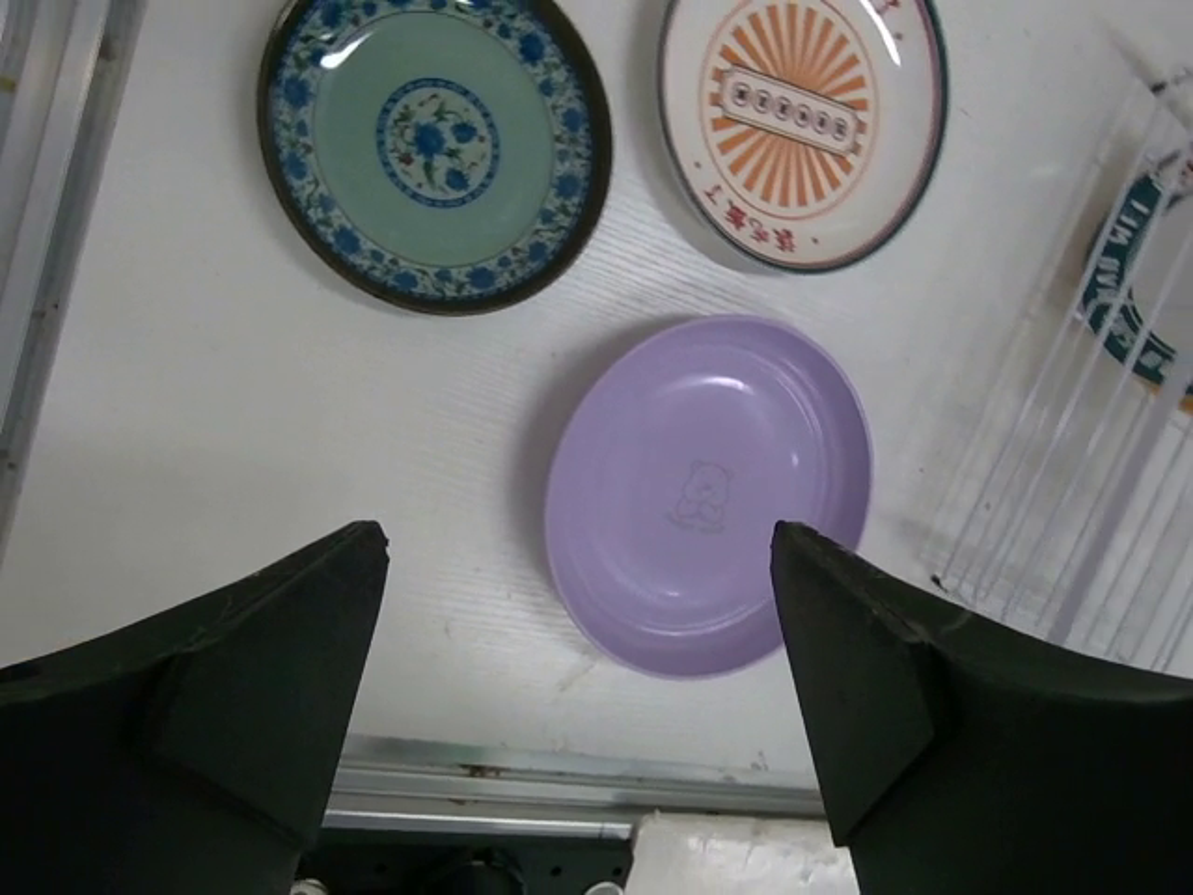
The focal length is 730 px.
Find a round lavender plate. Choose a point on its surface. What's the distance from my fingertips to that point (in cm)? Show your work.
Where the fingertips would meet: at (573, 537), depth: about 14.9 cm
Round lavender plate: at (722, 429), depth: about 40.0 cm
Forward = object depth - fingertip depth = 40.0 - 14.9 = 25.1 cm
Right of the fingertips: about 7.2 cm
Down from the fingertips: about -3.2 cm
Straight-line distance = sqrt(forward^2 + right^2 + down^2) = sqrt(25.1^2 + 7.2^2 + (-3.2)^2) = 26.3 cm
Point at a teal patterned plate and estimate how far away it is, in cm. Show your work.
Position in the image: (437, 135)
Edge pixels: (265, 157), (610, 157)
Apparent size = 610 - 265 = 345 px
Real size: about 14.7 cm
Distance = focal length * real size / apparent size = 730 * 14.7 / 345 = 31.1 cm
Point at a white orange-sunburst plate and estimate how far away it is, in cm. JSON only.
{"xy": [806, 107], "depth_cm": 37.9}
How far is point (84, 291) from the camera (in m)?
0.28
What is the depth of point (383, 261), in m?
0.32
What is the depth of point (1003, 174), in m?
0.45
